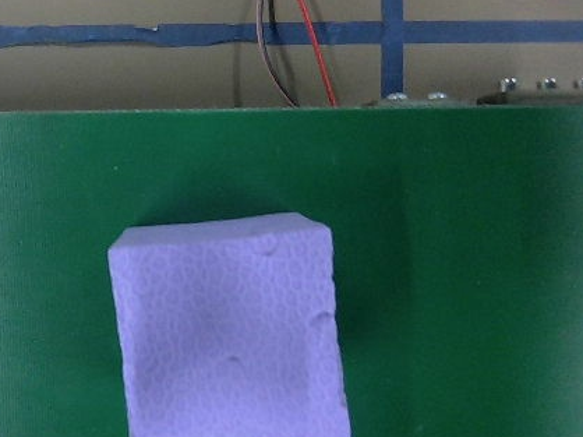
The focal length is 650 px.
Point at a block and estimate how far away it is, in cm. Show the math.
Location: (226, 328)
Opposite edges: (123, 353), (337, 332)
Span in pixels = √((337 - 123)² + (353 - 332)²) = 215 px
Real span ≈ 6.1 cm
Depth = focal length × real span / span in pixels = 650 × 6.1 / 215 = 18.4 cm
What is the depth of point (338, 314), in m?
0.226
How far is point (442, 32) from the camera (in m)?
0.292
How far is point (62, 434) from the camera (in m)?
0.226
